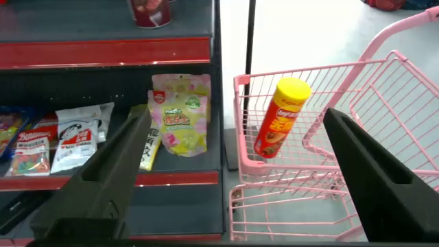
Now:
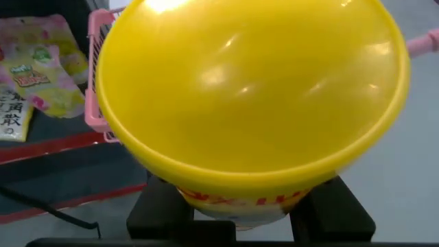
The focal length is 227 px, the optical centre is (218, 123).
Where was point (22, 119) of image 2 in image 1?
[152, 151]
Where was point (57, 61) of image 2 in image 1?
[204, 109]
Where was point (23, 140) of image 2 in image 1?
[149, 169]
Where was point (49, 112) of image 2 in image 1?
[174, 148]
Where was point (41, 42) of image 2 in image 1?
[187, 92]
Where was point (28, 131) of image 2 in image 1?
[153, 162]
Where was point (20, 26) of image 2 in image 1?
[177, 80]
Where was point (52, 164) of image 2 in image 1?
[137, 197]
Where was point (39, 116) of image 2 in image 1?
[162, 151]
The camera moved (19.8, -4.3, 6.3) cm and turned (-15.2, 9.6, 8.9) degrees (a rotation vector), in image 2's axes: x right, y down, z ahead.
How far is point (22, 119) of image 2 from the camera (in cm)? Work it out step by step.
In image 1: (152, 151)
Lens distortion: small
With the camera's turn undone = (152, 151) rotated by (15.2, -9.6, -8.9) degrees = (109, 104)
Disparity in x = 109 - 22 = 87 px
Pixels from centre = 109 - 218 = -109 px
Depth = (focal length * move right - pixels from centre * move ahead) / disparity = (227 * 19.8 - (-109) * 6.3) / 87 = (4494.6 - (-686.7)) / 87 = 5181.3 / 87 = 59.6 cm
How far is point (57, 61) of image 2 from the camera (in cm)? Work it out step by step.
In image 1: (204, 109)
Lens distortion: small
With the camera's turn undone = (204, 109) rotated by (15.2, -9.6, -8.9) degrees = (156, 51)
Disparity in x = 156 - 57 = 99 px
Pixels from centre = 156 - 218 = -62 px
Depth = (focal length * move right - pixels from centre * move ahead) / disparity = (227 * 19.8 - (-62) * 6.3) / 99 = (4494.6 - (-390.6)) / 99 = 4885.2 / 99 = 49.3 cm
